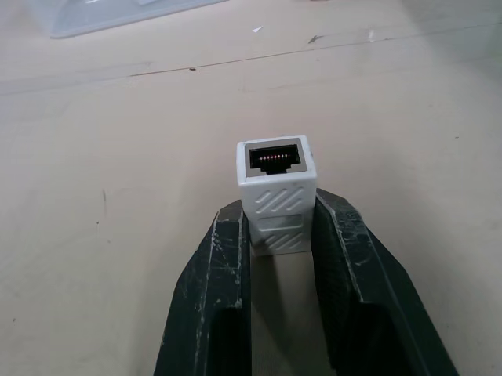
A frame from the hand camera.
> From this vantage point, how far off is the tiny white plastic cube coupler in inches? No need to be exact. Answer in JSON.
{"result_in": 3}
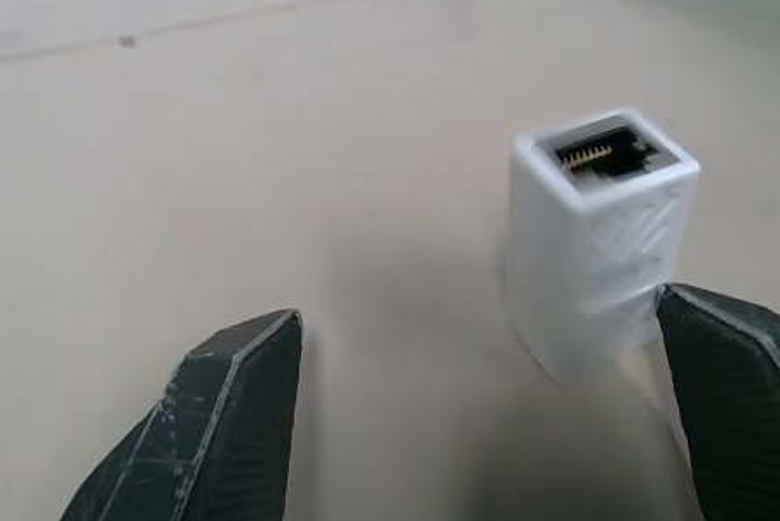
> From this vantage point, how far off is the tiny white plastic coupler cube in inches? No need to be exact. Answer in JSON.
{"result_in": 4}
